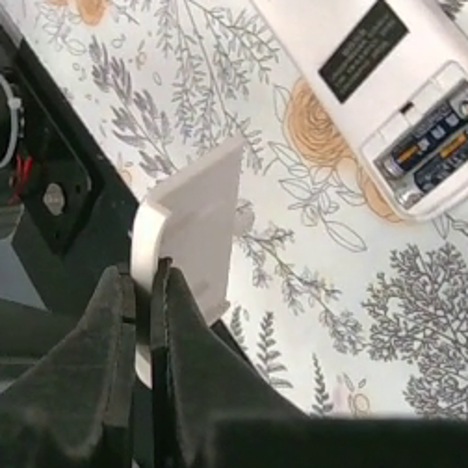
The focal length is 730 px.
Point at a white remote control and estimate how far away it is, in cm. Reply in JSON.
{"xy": [433, 121], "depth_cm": 24.4}
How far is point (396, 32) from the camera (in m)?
0.246
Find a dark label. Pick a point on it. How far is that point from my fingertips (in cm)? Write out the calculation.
Where the fingertips would meet: pixel (148, 284), depth: about 14.9 cm
Dark label: pixel (379, 32), depth: about 25.1 cm
Forward = object depth - fingertip depth = 25.1 - 14.9 = 10.2 cm
Right of the fingertips: about 7.9 cm
Down from the fingertips: about -7.4 cm
Straight-line distance = sqrt(forward^2 + right^2 + down^2) = sqrt(10.2^2 + 7.9^2 + (-7.4)^2) = 14.9 cm
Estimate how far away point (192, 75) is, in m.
0.353
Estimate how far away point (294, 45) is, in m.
0.281
